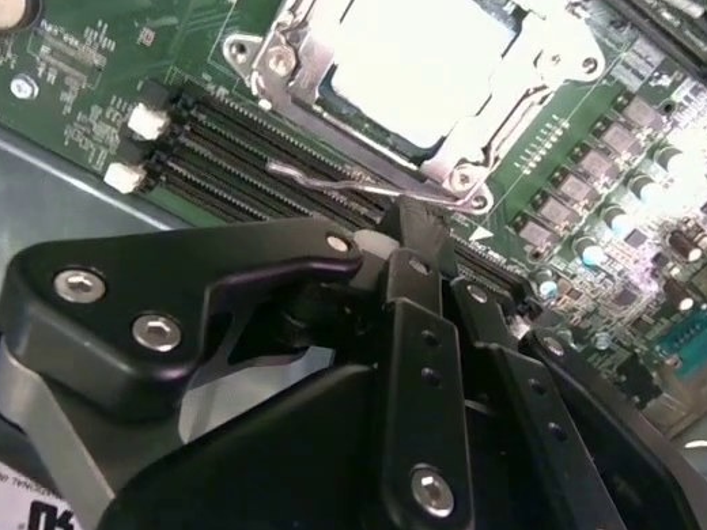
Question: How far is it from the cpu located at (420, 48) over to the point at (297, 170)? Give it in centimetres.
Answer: Straight line: 6 cm.

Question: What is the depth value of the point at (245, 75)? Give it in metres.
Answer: 0.17 m.

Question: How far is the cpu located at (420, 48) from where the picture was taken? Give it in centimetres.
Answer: Somewhere near 16 cm.

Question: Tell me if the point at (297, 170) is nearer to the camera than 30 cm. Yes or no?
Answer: Yes.

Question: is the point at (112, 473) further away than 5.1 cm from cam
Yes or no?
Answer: Yes.

